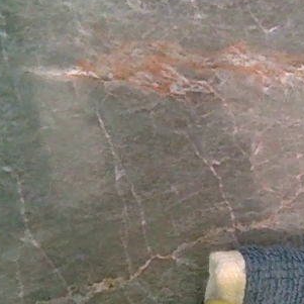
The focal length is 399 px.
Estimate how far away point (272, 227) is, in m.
0.094
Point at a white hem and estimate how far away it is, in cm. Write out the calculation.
Position in the image: (224, 279)
Edges: (224, 300), (230, 250)
Size in the image = sqrt((230 - 224)^2 + (300 - 250)^2) = 50 px
True size: about 1.1 cm
Distance from the camera = focal length * true size / size in the image = 399 * 1.1 / 50 = 8.8 cm
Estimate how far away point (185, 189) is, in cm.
9.0
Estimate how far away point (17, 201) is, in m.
0.087
